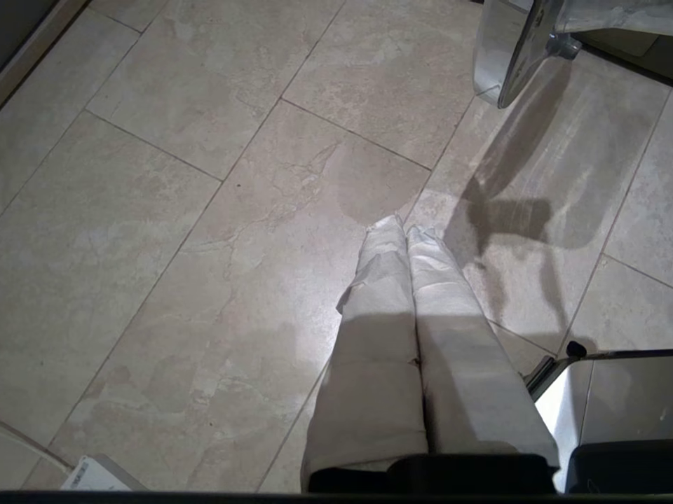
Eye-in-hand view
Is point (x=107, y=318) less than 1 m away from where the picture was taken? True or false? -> True.
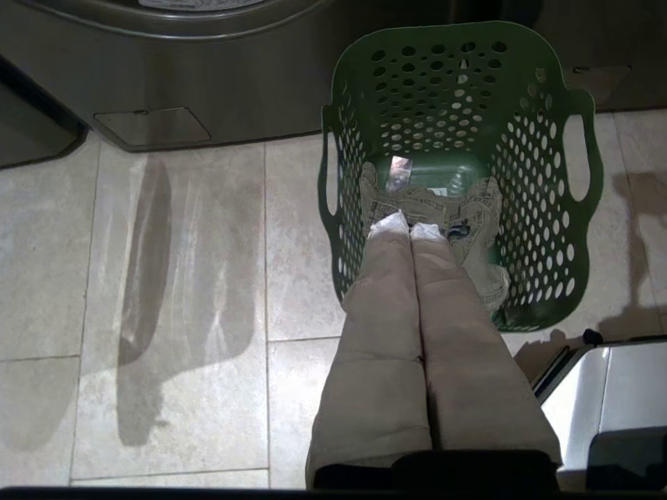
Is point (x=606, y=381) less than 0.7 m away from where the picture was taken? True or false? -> True.
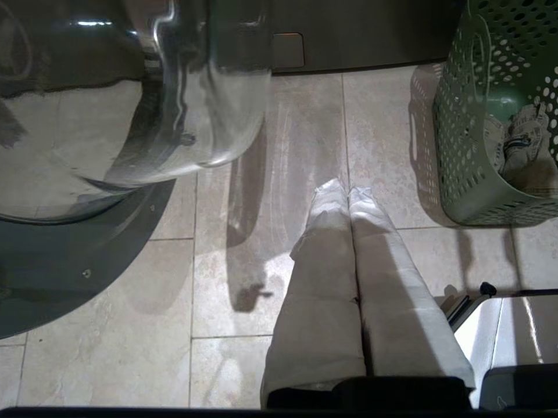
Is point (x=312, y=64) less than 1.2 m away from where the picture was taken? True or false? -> True.
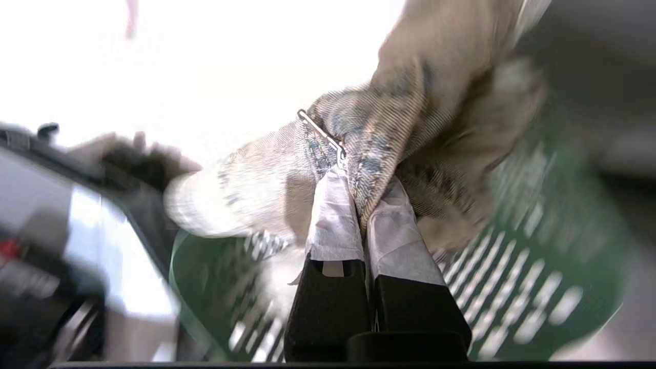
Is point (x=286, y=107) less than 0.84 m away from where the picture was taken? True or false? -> True.
